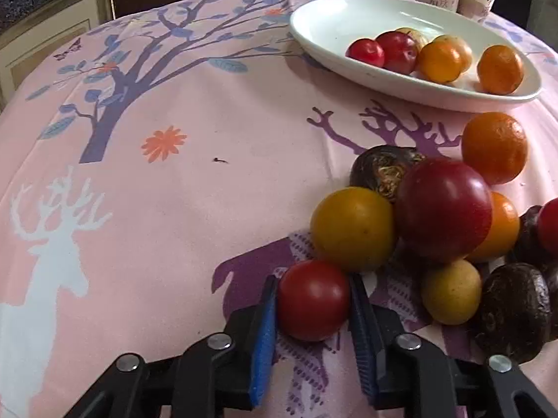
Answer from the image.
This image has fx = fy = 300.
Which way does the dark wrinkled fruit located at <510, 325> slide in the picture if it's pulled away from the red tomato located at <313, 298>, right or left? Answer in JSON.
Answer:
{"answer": "right"}
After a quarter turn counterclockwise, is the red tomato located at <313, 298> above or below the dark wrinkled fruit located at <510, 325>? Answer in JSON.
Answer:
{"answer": "below"}
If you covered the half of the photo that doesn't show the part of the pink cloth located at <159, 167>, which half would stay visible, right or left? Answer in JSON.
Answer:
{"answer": "left"}
